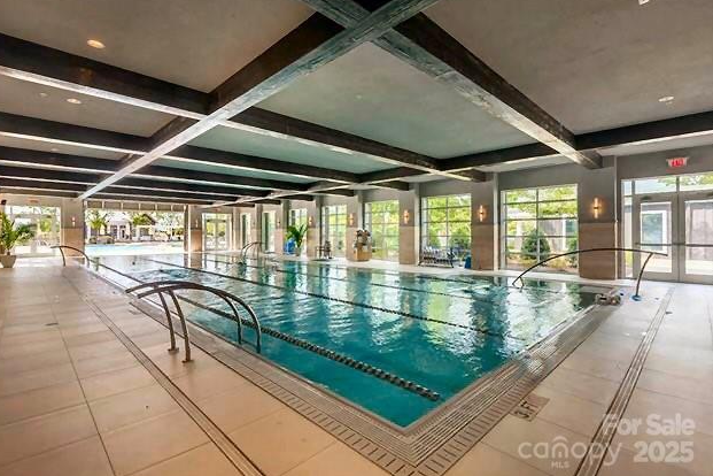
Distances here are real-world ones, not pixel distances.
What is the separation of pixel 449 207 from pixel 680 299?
6.98 metres

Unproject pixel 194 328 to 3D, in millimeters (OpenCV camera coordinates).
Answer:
(-1909, 1062, 3986)

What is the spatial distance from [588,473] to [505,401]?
73 centimetres

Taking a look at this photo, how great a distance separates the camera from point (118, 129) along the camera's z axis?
597 cm

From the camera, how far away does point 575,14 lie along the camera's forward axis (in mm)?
2849

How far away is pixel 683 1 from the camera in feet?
8.92

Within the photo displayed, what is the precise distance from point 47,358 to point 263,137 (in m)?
4.65

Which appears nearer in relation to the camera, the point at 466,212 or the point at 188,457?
the point at 188,457

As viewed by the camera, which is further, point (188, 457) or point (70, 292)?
point (70, 292)

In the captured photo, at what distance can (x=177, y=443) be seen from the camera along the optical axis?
70.9 inches

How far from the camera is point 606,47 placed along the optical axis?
3.38 m

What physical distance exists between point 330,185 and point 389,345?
8420 mm

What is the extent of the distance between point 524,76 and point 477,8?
158 centimetres

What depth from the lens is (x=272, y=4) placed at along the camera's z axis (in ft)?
8.83

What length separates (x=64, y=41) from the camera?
3177mm

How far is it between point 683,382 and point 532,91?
352 centimetres

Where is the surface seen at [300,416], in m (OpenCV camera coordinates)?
(-0.34, 1.09, 2.08)

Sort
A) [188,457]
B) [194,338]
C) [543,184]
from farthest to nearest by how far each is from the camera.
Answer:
[543,184]
[194,338]
[188,457]

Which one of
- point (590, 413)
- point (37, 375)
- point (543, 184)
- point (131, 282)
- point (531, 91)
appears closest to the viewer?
point (590, 413)

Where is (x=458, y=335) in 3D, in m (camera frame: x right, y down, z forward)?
(1.26, 1.19, 4.19)

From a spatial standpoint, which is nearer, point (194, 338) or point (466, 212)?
point (194, 338)

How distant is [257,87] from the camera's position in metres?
3.57

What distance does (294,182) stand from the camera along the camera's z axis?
12.3 metres
